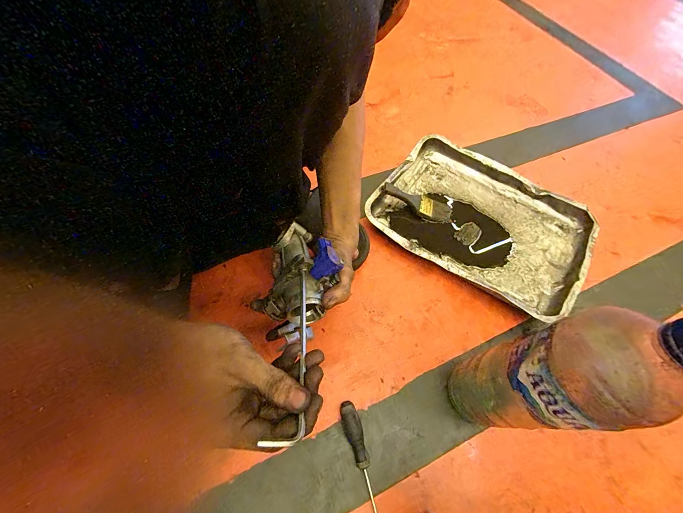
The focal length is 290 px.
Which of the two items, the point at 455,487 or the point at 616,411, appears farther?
the point at 455,487

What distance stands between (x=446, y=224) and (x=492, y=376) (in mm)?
306

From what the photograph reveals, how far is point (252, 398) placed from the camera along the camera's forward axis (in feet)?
0.76

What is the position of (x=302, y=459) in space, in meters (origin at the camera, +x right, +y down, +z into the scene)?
(-0.051, 0.266, 0.381)

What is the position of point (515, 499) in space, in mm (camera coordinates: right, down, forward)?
(225, 314, 375)

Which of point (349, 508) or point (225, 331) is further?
point (349, 508)

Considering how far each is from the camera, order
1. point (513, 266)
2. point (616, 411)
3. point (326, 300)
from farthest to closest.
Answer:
point (513, 266), point (326, 300), point (616, 411)

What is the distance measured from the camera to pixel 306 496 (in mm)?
362

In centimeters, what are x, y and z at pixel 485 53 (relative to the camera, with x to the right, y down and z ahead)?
(46.8, -65.9, 94.4)

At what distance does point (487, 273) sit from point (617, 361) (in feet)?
1.17

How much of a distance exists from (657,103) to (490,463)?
1.14 m

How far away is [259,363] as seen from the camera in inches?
8.55

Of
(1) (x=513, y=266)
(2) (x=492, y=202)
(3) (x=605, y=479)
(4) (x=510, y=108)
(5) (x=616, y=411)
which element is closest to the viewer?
(5) (x=616, y=411)

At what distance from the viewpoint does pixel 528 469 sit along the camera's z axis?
0.39 m

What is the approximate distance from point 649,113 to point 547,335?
3.457 ft

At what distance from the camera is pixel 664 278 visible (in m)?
0.58

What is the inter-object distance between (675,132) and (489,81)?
51.7cm

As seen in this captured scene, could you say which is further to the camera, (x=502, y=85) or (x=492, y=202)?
(x=502, y=85)

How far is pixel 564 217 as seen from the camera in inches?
22.89

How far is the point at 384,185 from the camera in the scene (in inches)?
22.37

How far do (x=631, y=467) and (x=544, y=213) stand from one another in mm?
426

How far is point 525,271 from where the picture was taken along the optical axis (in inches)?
21.28

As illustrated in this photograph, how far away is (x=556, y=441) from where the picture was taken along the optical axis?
410 millimetres
